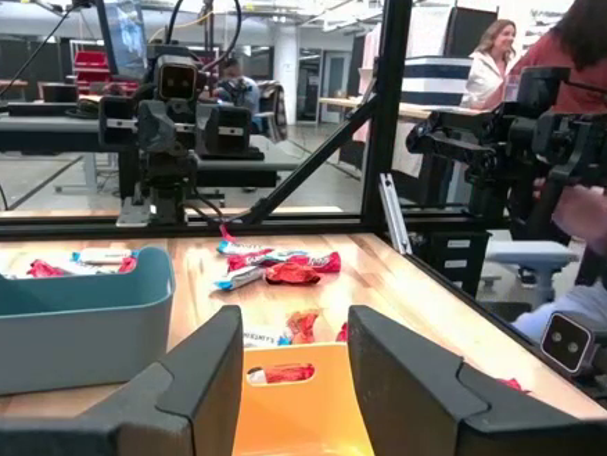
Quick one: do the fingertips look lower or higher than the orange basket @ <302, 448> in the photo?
higher
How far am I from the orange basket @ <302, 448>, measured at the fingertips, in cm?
23.7 centimeters
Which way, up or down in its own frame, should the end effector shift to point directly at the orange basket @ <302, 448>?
down
